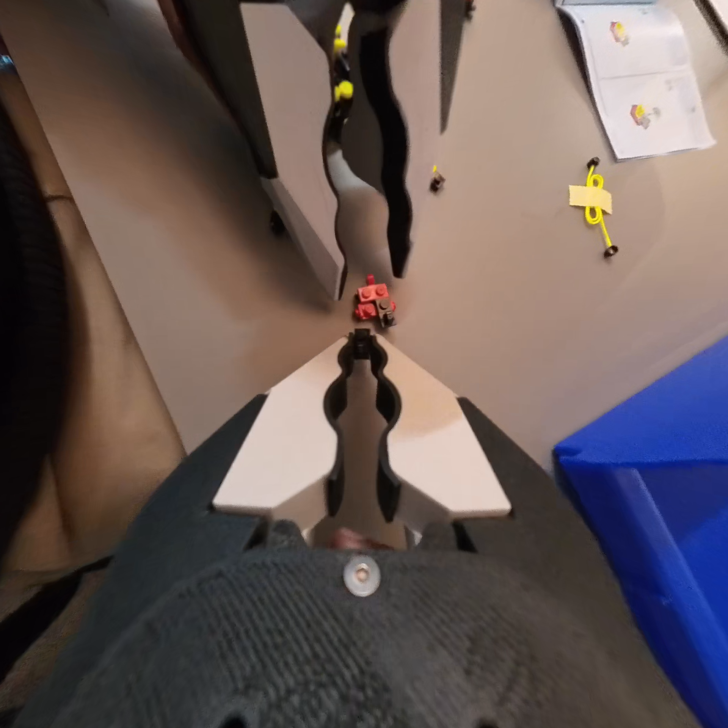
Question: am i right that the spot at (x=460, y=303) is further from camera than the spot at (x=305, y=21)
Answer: Yes

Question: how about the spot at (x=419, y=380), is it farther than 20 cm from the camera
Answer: No

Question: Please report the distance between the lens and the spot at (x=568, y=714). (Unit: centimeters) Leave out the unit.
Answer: 3.7

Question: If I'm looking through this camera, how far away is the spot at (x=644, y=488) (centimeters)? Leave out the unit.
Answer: 12.9

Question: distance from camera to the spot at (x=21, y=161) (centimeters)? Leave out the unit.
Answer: 15.4

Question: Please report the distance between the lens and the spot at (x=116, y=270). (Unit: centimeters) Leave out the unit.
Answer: 15.3

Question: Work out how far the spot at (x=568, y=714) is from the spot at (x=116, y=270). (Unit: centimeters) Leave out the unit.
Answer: 20.8

